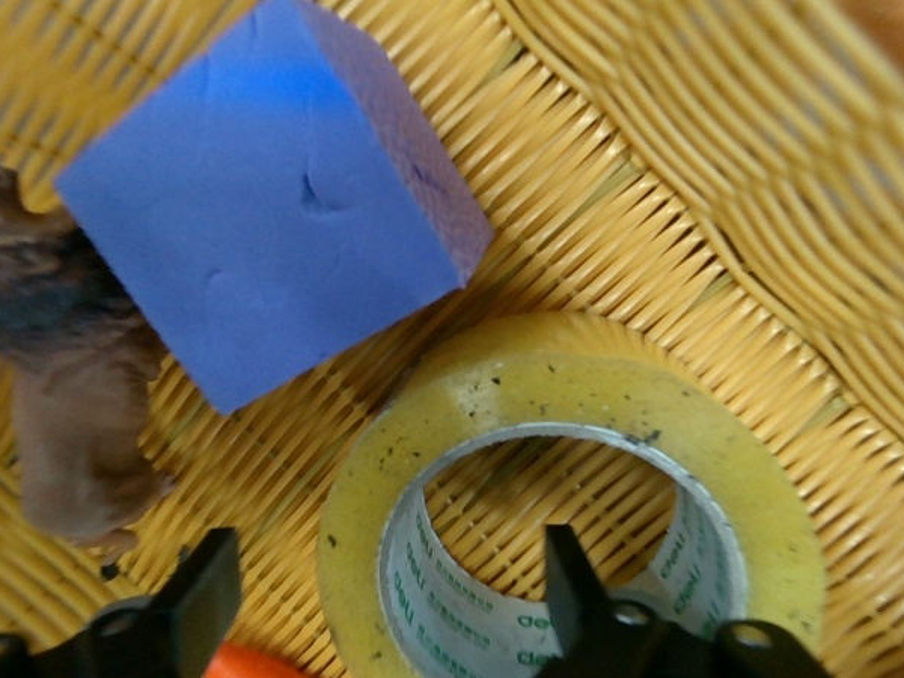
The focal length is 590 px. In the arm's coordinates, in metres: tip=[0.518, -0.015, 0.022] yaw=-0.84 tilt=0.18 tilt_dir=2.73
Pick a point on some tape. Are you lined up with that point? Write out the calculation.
Tape: at (413, 619)
Spot straight below the gripper: (392, 540)
Error right in the image ≈ 0.008 m
Error up in the image ≈ -0.013 m
Image right, in the arm's axes = (cos(yaw), sin(yaw)) = (cos(-0.84), sin(-0.84)) = (0.667, -0.745)
Image up, in the arm's axes = (-sin(yaw), cos(yaw)) = (0.745, 0.667)
Move = error right · image right + error up · image up = 0.008 · (0.667, -0.745) + (-0.013) · (0.745, 0.667) = (-0.004, -0.015) m
Target = tip + move = (0.518, -0.015) + (-0.004, -0.015) = (0.514, -0.030) m
Length of the move = √((-0.004)² + (-0.015)²) = 0.016 m
Lined up (within 0.02 m)? 0.016 < 0.02, so yes
